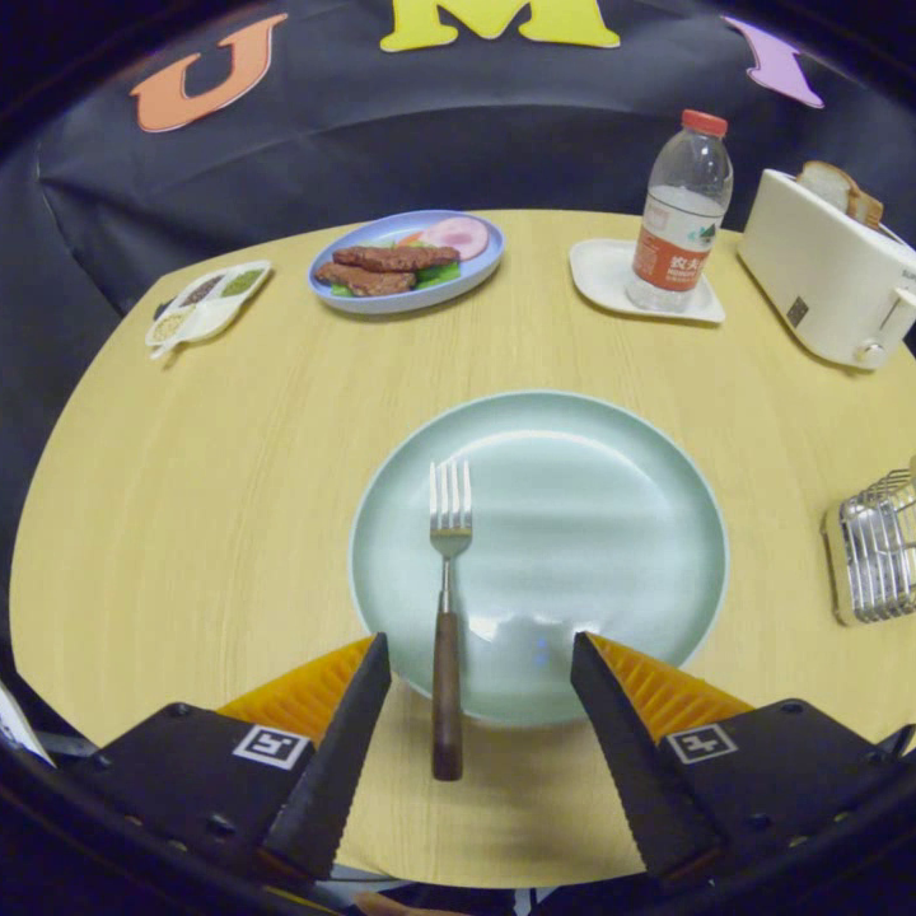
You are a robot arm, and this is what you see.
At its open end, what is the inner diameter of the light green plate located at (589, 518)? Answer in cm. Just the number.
20
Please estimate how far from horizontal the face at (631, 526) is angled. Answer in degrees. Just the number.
4
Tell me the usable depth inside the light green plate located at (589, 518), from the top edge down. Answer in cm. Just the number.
2
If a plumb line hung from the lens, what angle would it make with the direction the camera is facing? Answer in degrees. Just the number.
29
